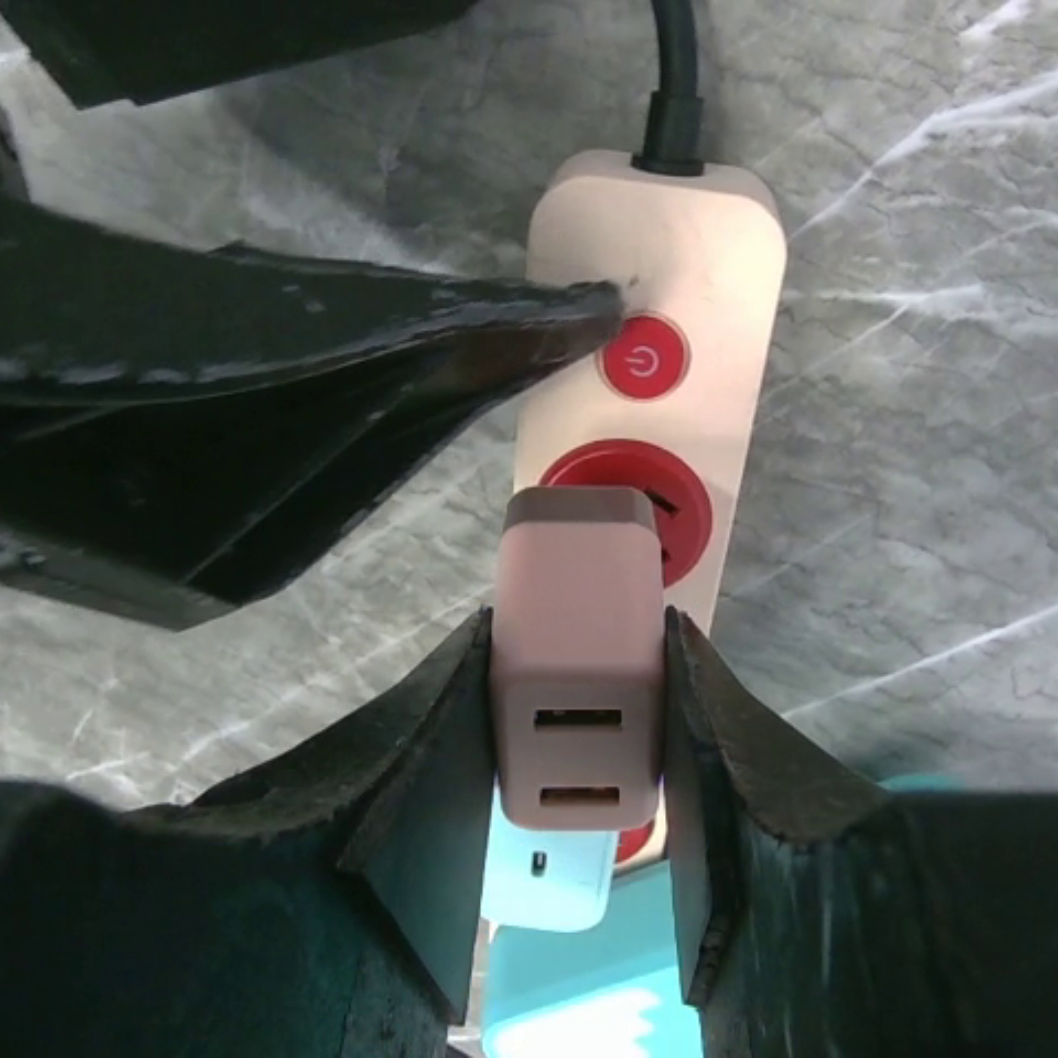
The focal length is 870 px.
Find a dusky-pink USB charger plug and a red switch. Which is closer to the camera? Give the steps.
Dusky-pink USB charger plug: at (578, 728), depth ≈ 12.7 cm
Red switch: at (644, 358), depth ≈ 16.1 cm
Depths: 12.7 < 16.1
Answer: dusky-pink USB charger plug
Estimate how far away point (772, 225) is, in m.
0.149
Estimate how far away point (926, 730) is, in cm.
22.5
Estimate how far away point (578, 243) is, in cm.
15.4
